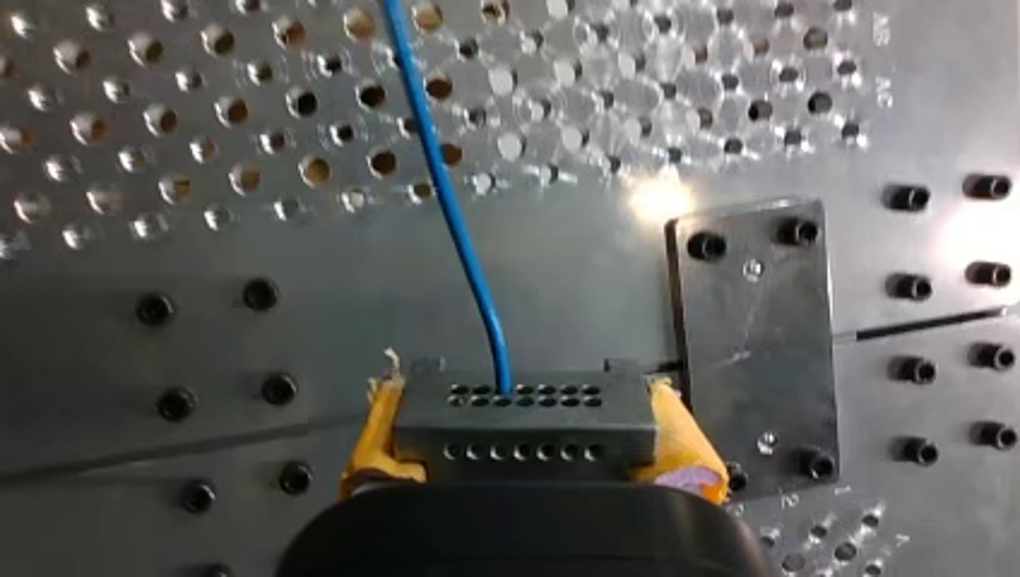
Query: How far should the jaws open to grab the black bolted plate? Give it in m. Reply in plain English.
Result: 0.052 m, roughly.
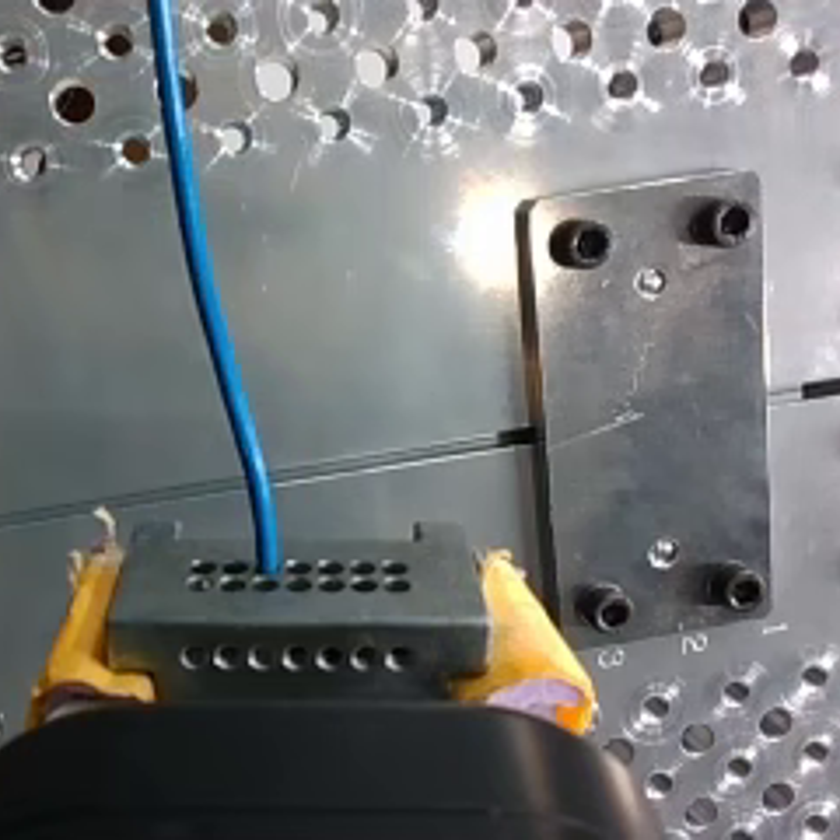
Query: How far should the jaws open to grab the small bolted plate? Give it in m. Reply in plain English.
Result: 0.051 m, roughly.
